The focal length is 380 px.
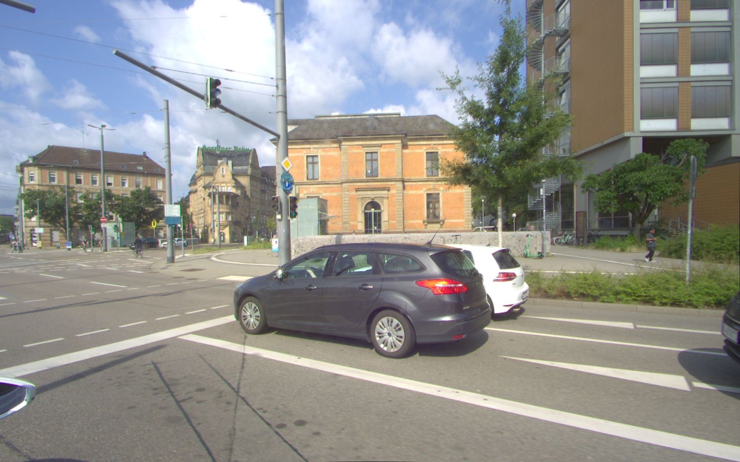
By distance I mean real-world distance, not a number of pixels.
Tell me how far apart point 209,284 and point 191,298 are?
13.0ft

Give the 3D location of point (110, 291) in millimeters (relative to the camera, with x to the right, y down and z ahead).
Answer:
(-8370, 1661, 12168)

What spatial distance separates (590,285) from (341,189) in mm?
31132

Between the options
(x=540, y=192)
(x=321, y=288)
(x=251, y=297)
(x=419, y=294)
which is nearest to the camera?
(x=419, y=294)

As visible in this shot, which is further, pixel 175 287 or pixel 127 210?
pixel 127 210

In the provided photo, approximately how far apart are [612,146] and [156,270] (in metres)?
31.6

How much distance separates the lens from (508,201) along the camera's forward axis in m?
10.9

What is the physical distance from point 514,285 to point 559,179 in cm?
351

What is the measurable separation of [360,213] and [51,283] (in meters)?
26.6

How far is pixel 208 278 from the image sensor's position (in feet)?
53.5

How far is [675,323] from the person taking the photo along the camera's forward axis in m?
6.86

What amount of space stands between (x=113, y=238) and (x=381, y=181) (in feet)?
169

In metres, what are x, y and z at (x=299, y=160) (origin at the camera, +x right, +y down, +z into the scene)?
(-7.36, -7.75, 39.31)

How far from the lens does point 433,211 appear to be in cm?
4384

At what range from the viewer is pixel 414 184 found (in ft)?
127

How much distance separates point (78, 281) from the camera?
15357 mm

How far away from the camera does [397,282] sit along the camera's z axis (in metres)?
4.93

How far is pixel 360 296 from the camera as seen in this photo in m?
5.14

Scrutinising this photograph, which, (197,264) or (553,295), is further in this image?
(197,264)

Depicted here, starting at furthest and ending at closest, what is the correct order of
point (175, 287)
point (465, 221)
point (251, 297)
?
1. point (465, 221)
2. point (175, 287)
3. point (251, 297)

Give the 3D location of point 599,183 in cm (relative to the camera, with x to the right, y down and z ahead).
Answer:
(1567, -356, 2592)

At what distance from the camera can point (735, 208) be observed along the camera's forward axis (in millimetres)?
22572

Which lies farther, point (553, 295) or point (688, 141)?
point (688, 141)
